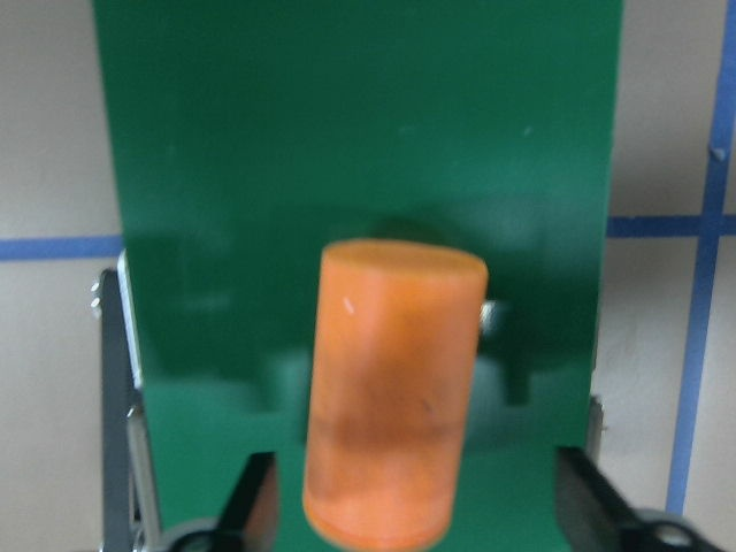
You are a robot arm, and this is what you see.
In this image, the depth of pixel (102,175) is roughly 236 mm.
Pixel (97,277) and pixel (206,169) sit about 120 mm from each other.
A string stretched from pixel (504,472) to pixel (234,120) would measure 149 mm.
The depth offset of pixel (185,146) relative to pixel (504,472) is -29 mm.
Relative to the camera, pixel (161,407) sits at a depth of 180 mm.
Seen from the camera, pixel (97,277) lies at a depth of 248 mm.
